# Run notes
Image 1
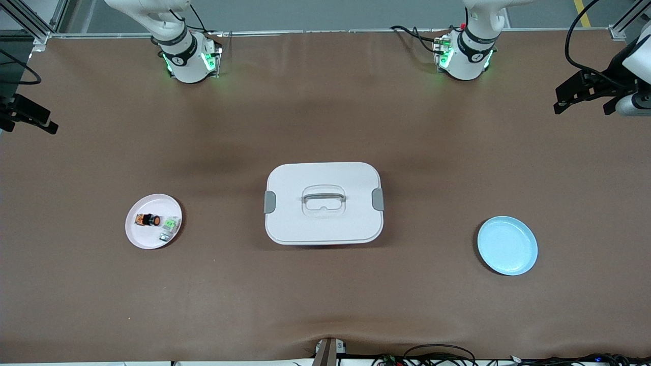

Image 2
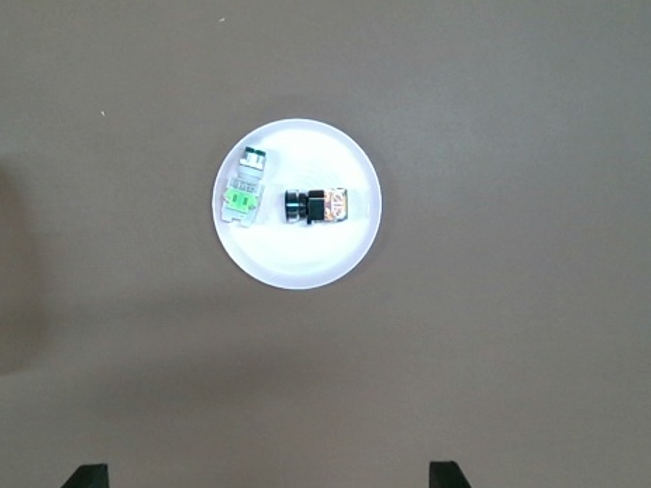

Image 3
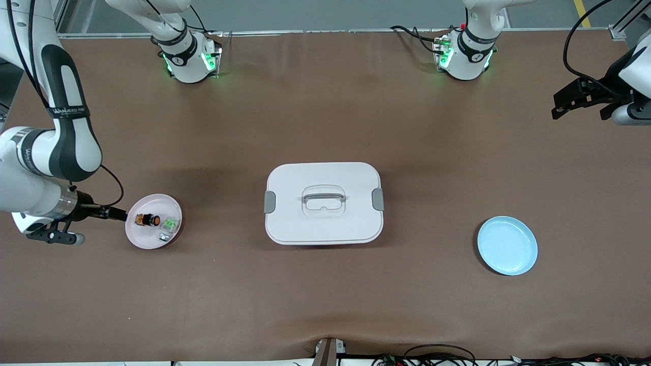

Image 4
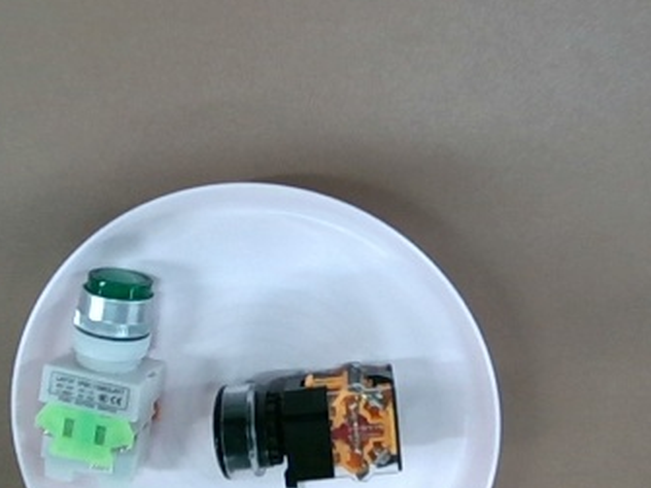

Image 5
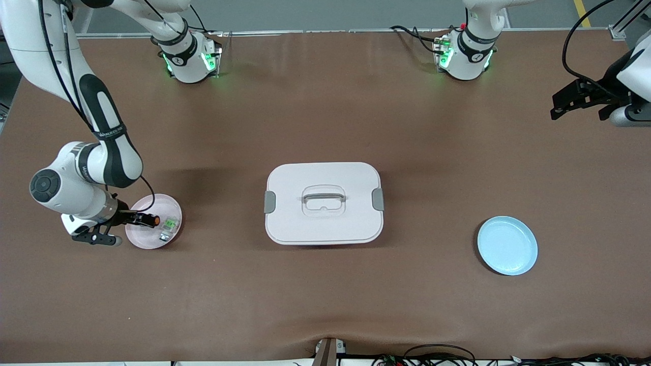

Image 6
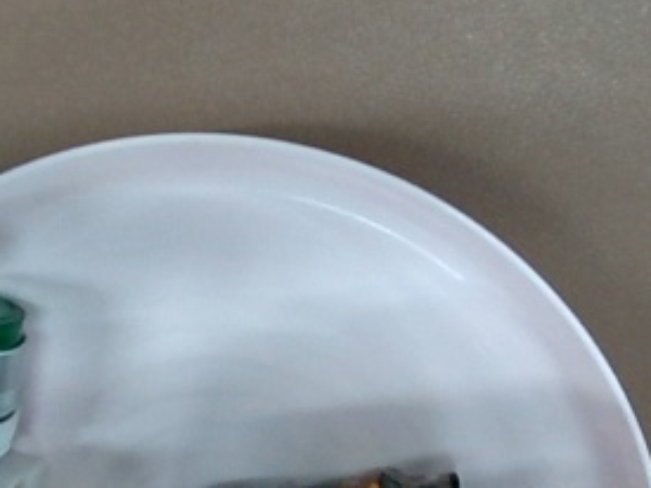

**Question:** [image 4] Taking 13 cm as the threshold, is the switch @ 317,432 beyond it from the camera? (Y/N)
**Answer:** Y

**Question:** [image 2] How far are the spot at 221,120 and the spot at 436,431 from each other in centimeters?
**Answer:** My estimate is 43.6 cm.

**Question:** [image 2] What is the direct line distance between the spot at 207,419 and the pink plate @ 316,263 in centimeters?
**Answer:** The distance is about 22.8 cm.

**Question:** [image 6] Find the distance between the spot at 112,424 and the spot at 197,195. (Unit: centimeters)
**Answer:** Somewhere around 5.5 cm.

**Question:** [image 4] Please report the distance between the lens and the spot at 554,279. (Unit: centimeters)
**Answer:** That's 28.7 cm.

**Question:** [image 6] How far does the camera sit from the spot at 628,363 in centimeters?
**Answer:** Maybe 20.0 cm.

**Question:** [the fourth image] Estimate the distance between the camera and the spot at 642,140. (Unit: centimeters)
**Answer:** I'd say 27.6 cm.

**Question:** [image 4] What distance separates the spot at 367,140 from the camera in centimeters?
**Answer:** The depth is 28.7 cm.

